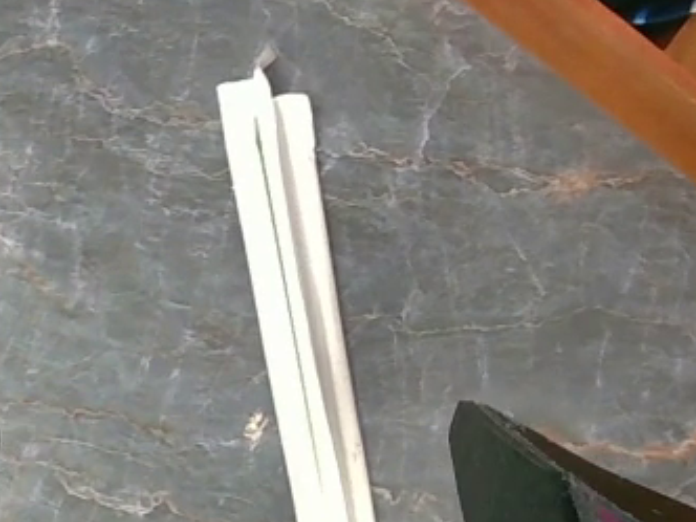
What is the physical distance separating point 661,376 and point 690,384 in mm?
12

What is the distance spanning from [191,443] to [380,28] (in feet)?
0.573

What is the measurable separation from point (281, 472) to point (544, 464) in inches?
8.46

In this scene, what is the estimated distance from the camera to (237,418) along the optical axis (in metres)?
0.312

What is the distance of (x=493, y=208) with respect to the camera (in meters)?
0.329

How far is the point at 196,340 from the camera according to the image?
309mm

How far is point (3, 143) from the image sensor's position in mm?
299

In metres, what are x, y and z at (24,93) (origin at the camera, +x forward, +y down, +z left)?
(0.300, -0.064, 0.122)

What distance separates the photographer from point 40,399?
0.299 meters

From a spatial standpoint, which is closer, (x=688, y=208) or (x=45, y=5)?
(x=45, y=5)

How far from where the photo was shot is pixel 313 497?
0.314m

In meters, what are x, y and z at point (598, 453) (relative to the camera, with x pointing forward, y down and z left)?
(0.335, 0.076, -0.098)

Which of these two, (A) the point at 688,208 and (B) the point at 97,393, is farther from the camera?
(A) the point at 688,208

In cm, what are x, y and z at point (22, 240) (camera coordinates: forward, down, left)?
(29.9, -0.8, 12.4)

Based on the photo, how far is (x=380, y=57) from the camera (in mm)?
322

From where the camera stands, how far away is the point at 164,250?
308 mm

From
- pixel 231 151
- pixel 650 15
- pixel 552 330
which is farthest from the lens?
pixel 552 330

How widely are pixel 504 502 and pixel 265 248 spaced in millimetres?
198

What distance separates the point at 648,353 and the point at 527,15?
5.45 inches

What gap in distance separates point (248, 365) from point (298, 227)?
0.185 ft

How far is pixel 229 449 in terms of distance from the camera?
31.1cm

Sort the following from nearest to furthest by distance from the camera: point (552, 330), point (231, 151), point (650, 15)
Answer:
point (650, 15), point (231, 151), point (552, 330)

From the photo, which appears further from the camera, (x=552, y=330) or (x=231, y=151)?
(x=552, y=330)
